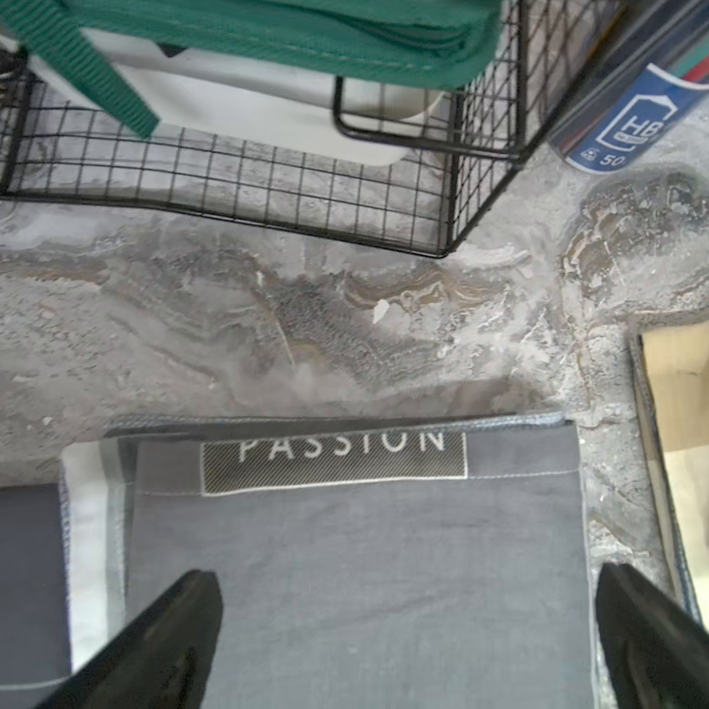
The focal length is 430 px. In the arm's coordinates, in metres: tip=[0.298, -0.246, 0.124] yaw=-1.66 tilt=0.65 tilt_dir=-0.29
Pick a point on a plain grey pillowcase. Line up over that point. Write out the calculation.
Plain grey pillowcase: pixel (357, 531)
Where the gripper would land: (376, 489)
Offset right in the picture ≈ -0.008 m
Offset up in the picture ≈ -0.018 m
Picture right, in the arm's axes = (cos(yaw), sin(yaw)) = (cos(-1.66), sin(-1.66)) = (-0.089, -0.996)
Picture up, in the arm's axes = (-sin(yaw), cos(yaw)) = (0.996, -0.089)
Move = offset right * picture right + offset up * picture up = -0.008 * (-0.089, -0.996) + (-0.018) * (0.996, -0.089) = (-0.017, 0.010) m
Goal = tip + move = (0.298, -0.246) + (-0.017, 0.010) = (0.281, -0.236) m
Length of the move = sqrt((-0.017)^2 + 0.010^2) = 0.01972 m
Lined up already (within 0.02 m)? 0.01972 < 0.02, so yes
